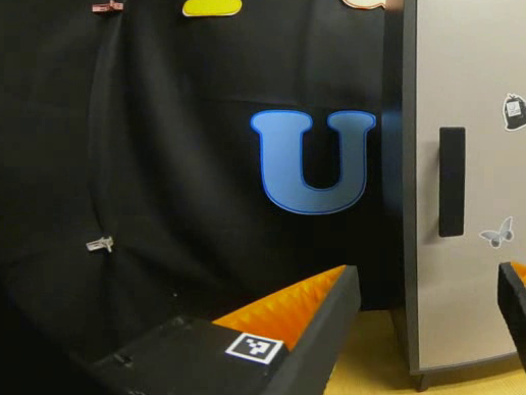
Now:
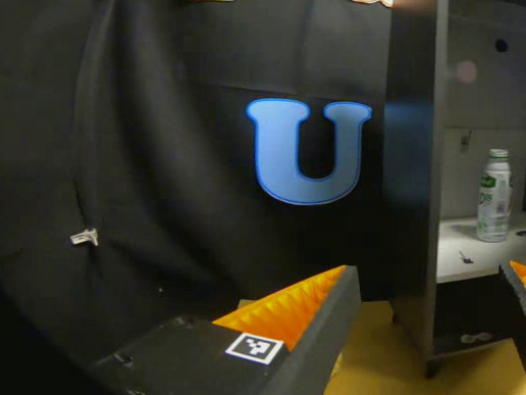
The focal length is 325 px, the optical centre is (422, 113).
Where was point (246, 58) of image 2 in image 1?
[248, 72]
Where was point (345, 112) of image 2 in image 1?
[348, 121]
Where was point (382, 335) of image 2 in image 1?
[386, 345]
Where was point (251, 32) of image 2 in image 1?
[252, 45]
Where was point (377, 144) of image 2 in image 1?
[378, 152]
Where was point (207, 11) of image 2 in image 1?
[210, 27]
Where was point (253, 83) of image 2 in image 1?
[256, 95]
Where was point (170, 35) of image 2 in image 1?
[175, 52]
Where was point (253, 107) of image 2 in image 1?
[257, 119]
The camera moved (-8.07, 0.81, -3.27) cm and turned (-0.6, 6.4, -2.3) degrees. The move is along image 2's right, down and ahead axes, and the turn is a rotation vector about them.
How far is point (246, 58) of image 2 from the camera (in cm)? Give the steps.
Same point in image 1: (248, 72)
Lens distortion: too large to triangulate
Depth by eye ~ 74.0 cm
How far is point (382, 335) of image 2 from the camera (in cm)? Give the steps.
Same point in image 1: (386, 345)
Lens distortion: too large to triangulate
Depth by eye ~ 61.8 cm
